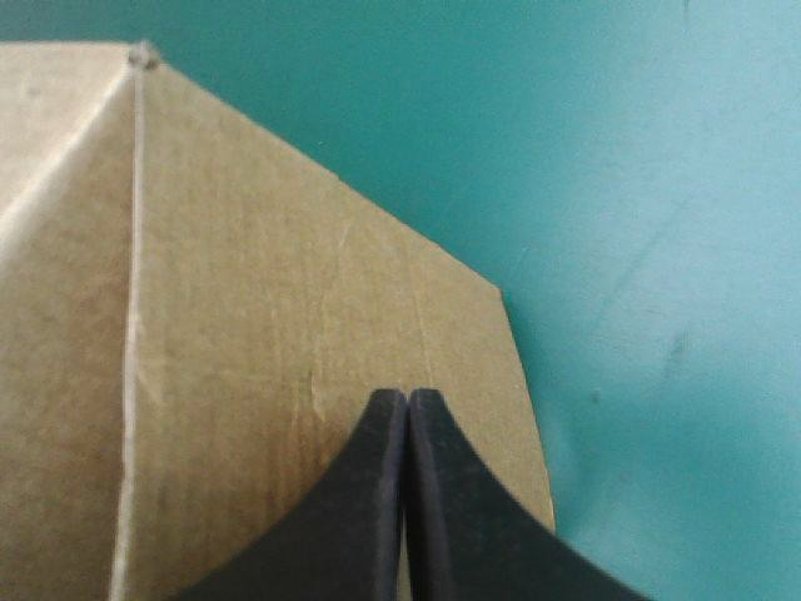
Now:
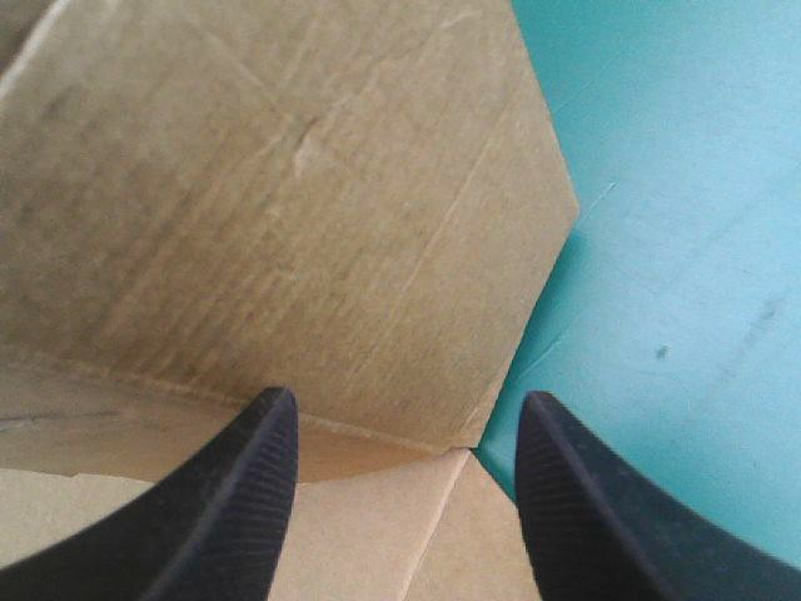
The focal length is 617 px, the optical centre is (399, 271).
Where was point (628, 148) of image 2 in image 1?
[532, 214]
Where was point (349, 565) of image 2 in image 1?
out of view
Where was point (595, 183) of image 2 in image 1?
[509, 251]
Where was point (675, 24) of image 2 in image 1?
[550, 94]
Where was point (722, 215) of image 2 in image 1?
[623, 263]
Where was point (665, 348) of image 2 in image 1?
[597, 393]
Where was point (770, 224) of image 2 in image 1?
[664, 265]
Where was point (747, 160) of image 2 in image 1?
[634, 210]
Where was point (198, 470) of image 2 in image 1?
on the gripper
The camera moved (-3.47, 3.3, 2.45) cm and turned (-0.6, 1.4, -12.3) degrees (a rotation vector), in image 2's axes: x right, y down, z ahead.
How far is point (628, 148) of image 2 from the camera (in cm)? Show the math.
Match in image 1: (532, 214)
Lens distortion: small
Corrected for the turn = (532, 214) rotated by (0.6, -1.4, 12.3) degrees = (526, 236)
Disparity in x = 526 - 628 = -102 px
Pixels from centre = 526 - 399 = 127 px
Depth = (focal length * move right - pixels from centre * move ahead) / disparity = (617 * (-3.47) - 127 * 2.45) / (-102) = (-2140.99 - 311.15) / (-102) = -2452.14 / (-102) = 24.0 cm
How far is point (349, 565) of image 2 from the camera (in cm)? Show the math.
Match in image 1: out of view, so can't triangulate
Estimated depth ~ 24.9 cm
